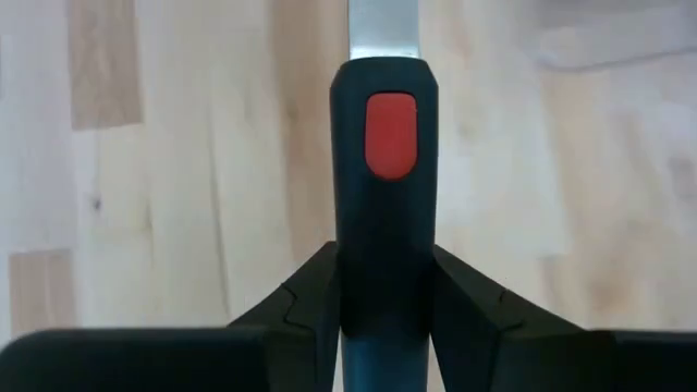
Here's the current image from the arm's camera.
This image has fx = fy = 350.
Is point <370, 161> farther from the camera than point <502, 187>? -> No
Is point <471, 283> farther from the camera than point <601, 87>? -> No
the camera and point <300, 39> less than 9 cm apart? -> No
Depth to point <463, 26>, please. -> About 23.2 cm
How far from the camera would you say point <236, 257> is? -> About 22.0 cm
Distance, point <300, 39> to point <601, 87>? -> About 19.9 cm
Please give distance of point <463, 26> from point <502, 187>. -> About 10.9 cm
